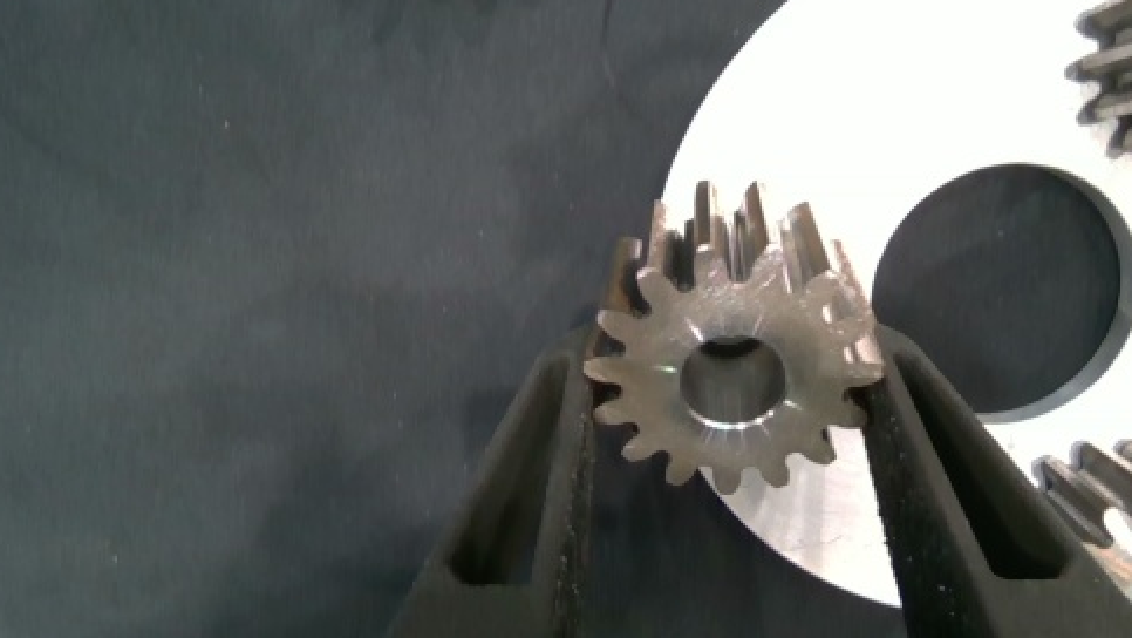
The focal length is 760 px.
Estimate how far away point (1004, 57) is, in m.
0.13
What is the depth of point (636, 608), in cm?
17.9
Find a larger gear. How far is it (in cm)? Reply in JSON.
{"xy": [748, 348], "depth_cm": 11.4}
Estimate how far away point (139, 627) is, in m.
0.19
